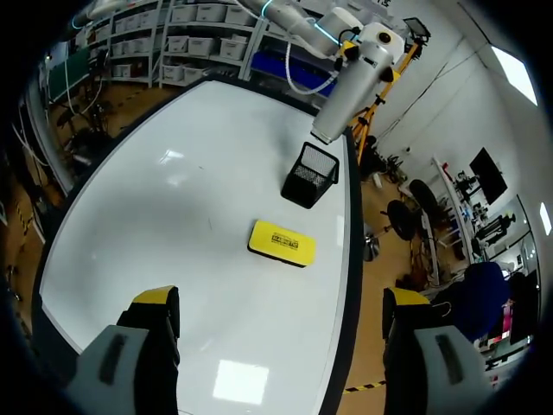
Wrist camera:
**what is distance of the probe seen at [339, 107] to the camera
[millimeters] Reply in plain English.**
Measured from the camera, the probe seen at [339, 107] is 225 millimeters away.

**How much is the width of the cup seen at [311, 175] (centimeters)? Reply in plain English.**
The cup seen at [311, 175] is approximately 7.4 centimeters in width.

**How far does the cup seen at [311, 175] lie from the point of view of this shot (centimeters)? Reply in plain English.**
Looking through the camera, the cup seen at [311, 175] is about 30.5 centimeters away.

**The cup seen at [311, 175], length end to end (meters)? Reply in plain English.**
A ruler laid along the cup seen at [311, 175] would read about 0.121 meters.

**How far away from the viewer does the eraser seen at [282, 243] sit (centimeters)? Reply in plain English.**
The camera sees the eraser seen at [282, 243] at a depth of 29.1 centimeters.

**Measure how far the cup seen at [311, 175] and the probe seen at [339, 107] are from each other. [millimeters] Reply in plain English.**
The actual distance between the cup seen at [311, 175] and the probe seen at [339, 107] is close to 125 millimeters.

